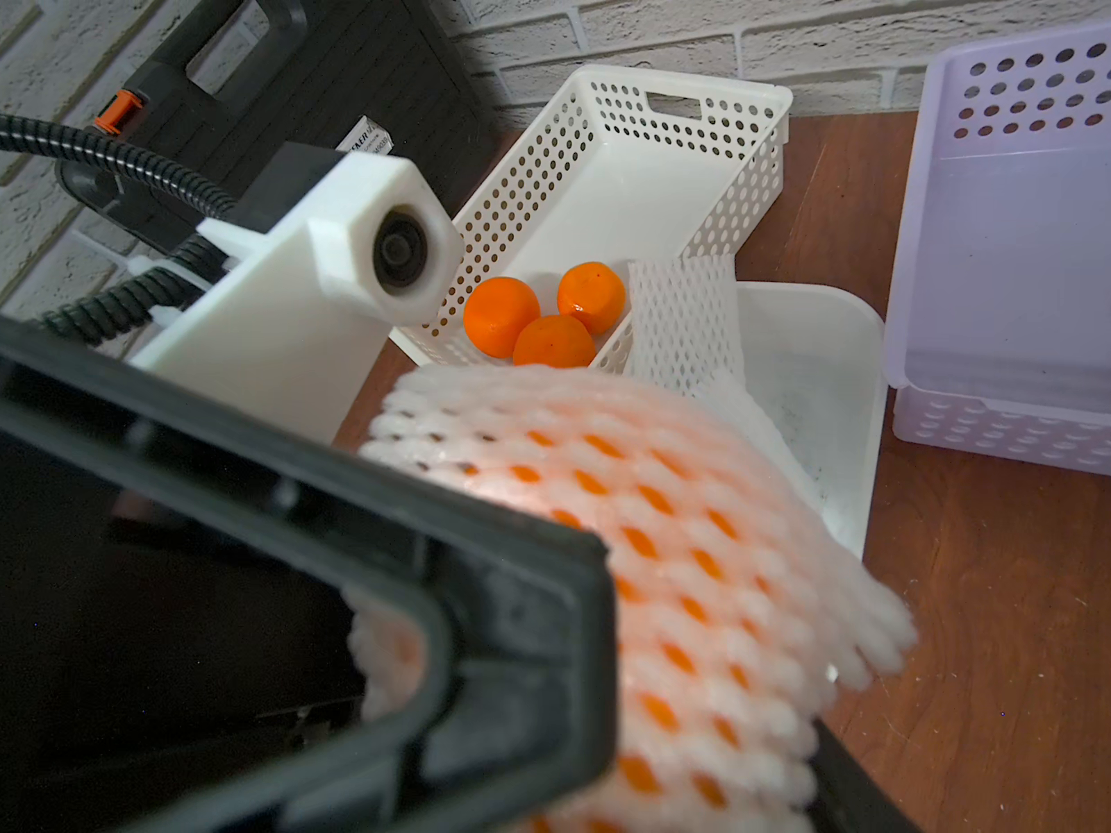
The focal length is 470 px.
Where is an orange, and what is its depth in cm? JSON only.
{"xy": [502, 307], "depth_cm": 42.7}
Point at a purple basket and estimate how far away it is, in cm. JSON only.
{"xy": [1095, 178], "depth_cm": 31.7}
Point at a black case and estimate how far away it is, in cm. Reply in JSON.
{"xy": [349, 59], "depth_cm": 47.7}
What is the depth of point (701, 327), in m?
0.32
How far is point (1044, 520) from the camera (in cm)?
26.2
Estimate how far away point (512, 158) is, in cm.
48.1
